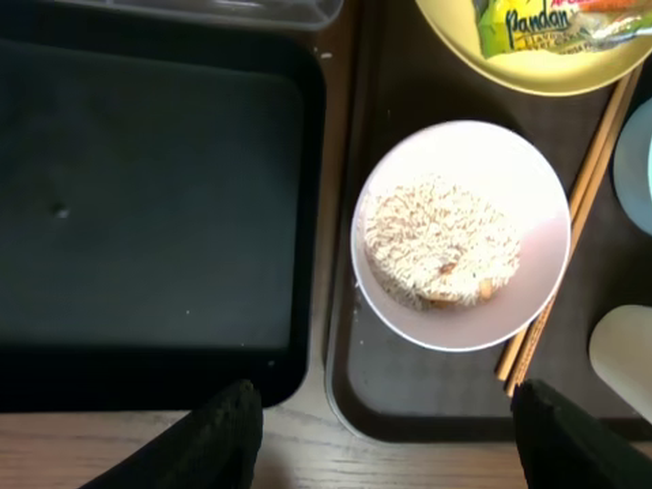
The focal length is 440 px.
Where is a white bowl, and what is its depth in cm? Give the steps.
Position in the image: (473, 151)
Endpoints: (460, 121), (460, 350)
Apparent size = 350 − 121 = 229 px
Physical size ≈ 12.6 cm
Depth = focal length × physical size ÷ apparent size = 440 × 12.6 ÷ 229 = 24.2 cm
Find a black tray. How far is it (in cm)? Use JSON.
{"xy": [134, 123], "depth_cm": 23.1}
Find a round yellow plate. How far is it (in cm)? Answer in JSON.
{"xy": [536, 72], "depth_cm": 27.2}
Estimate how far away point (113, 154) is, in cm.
23.1
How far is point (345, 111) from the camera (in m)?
0.252
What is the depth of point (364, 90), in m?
0.252
